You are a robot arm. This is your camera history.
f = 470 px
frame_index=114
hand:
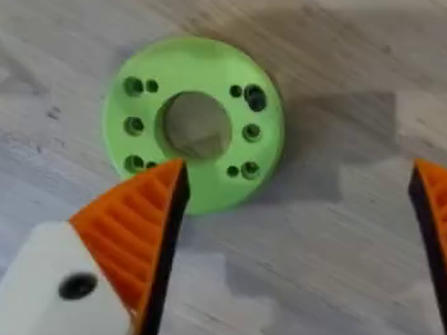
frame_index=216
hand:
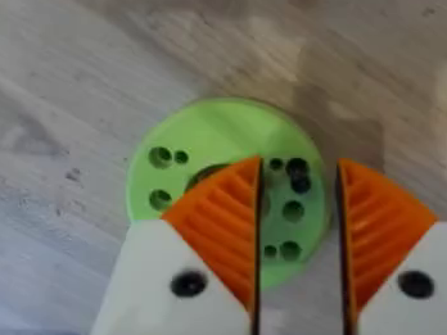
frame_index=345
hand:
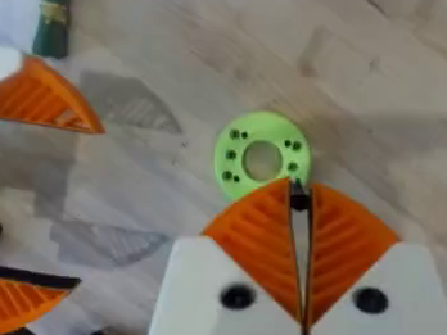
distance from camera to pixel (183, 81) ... 17.6 in
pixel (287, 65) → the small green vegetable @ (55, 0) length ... 8.3 in
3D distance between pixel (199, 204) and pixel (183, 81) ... 4.7 in
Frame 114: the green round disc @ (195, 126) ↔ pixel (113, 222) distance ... 3.5 in
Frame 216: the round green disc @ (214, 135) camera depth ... 7.7 in
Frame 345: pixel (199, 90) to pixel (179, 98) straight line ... 0.8 in
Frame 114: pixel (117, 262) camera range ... 6.6 in
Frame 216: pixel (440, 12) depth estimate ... 7.2 in
